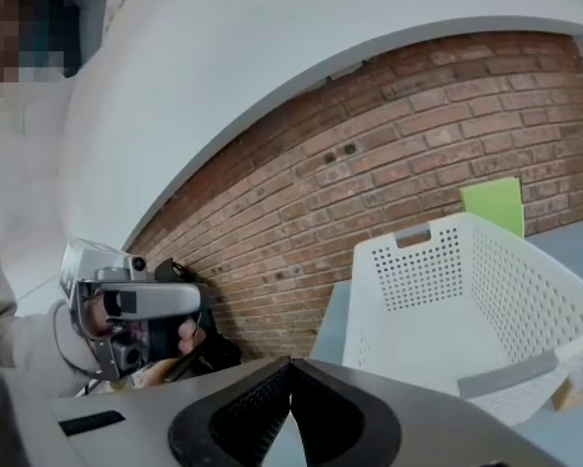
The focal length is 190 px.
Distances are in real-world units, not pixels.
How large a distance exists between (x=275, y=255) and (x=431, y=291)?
1.988 ft

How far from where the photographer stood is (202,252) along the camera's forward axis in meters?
1.01

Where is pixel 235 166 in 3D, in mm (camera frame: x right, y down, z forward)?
(-229, -281, 758)

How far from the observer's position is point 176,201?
3.143ft

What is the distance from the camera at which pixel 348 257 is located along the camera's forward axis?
2.277ft

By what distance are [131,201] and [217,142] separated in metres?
0.71

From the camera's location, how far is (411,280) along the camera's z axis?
1.267ft

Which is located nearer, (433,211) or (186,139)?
(433,211)

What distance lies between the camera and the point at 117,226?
3.530ft

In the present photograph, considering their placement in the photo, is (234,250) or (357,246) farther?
(234,250)

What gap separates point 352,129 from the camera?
561 mm

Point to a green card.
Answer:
(493, 206)

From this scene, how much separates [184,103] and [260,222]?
0.56 m

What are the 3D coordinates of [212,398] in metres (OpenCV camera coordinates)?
(-0.030, 0.061, 0.051)

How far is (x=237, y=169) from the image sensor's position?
75.8 cm

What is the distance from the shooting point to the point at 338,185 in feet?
2.07

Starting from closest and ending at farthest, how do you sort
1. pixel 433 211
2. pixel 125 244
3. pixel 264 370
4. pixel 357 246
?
pixel 264 370, pixel 357 246, pixel 433 211, pixel 125 244

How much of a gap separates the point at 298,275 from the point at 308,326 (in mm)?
307
